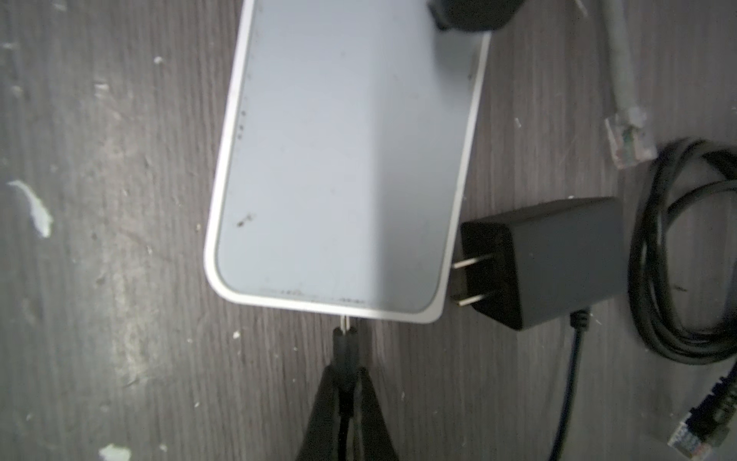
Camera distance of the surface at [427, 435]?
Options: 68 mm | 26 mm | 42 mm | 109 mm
109 mm
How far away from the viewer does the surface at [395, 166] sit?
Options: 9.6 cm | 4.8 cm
9.6 cm
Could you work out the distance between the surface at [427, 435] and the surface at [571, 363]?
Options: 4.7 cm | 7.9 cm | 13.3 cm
7.9 cm
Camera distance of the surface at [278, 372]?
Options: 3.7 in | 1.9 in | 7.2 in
3.7 in
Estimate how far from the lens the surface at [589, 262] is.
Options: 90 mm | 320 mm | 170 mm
90 mm
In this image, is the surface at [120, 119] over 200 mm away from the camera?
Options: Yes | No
No
